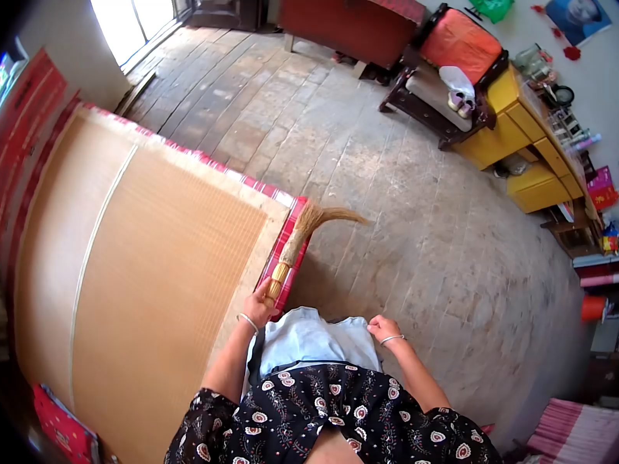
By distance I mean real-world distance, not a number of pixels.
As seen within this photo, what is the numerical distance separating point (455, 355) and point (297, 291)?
1273 mm

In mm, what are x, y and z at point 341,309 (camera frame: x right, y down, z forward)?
(181, 448, 1330)

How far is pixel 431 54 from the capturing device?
3.937 feet

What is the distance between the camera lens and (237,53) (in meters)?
1.466

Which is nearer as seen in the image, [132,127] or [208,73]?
[132,127]

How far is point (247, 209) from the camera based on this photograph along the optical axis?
839mm

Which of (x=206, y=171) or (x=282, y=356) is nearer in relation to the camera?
(x=282, y=356)

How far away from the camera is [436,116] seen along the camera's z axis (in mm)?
1313

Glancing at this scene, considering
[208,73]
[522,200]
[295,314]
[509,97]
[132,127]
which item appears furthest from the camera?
[522,200]

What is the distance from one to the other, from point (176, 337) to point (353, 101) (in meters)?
1.785

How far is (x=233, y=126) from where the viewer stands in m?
1.381

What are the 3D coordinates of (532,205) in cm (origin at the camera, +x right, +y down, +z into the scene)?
(229.3, -27.2, 165.8)

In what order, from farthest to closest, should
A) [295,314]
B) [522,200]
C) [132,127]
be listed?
[522,200]
[132,127]
[295,314]

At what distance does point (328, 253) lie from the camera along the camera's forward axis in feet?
4.462

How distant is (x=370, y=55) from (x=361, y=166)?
3.159 ft

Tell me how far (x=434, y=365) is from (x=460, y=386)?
381 millimetres

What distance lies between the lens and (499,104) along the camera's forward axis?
41.54 inches

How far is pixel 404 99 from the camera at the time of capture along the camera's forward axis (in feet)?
4.412

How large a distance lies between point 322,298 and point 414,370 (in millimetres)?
940

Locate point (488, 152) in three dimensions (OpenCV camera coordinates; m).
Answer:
(1.366, -0.620, 1.394)

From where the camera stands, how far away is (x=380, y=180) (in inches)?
58.81

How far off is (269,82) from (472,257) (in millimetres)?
2020

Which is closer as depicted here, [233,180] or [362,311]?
[233,180]
